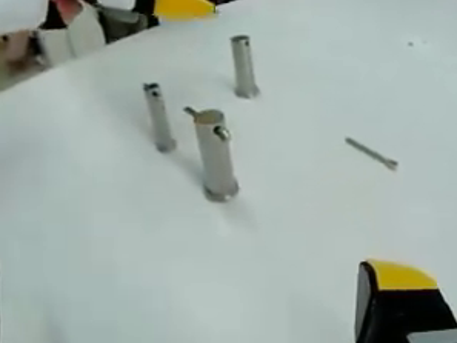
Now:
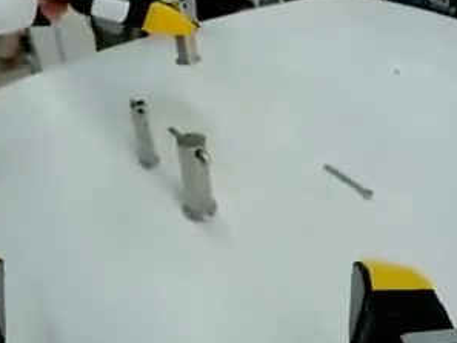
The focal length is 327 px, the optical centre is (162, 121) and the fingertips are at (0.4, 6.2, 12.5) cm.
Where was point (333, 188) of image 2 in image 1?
[355, 162]
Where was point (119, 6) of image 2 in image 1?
out of view
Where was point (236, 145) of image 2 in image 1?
[255, 125]
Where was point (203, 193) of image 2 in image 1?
[224, 172]
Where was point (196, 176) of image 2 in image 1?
[215, 154]
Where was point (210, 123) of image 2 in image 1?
[227, 104]
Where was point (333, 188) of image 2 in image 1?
[354, 162]
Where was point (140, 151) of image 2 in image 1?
[157, 136]
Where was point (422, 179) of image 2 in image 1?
[443, 148]
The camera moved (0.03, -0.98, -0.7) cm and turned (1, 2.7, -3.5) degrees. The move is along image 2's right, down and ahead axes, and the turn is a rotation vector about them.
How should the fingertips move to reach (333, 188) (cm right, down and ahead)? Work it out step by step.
In image 1: (355, 162)
Lens distortion: too large to triangulate
Depth ≈ 23.4 cm
Right of the camera ≈ 13.8 cm
Down from the camera ≈ 5.5 cm
Offset = (right, down, depth) - fingertips = (13.8, 5.5, 23.4) - (0.4, 6.2, 12.5) = (13.4, -0.7, 10.9) cm
Would the fingertips close on that exact spot? no
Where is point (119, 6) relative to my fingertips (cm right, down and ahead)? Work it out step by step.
In image 1: out of view, so can't triangulate
Depth ≈ 28.1 cm
Right of the camera ≈ -4.0 cm
Down from the camera ≈ -10.3 cm
Offset = (right, down, depth) - fingertips = (-4.0, -10.3, 28.1) - (0.4, 6.2, 12.5) = (-4.4, -16.5, 15.6) cm
Would the fingertips close on that exact spot? no
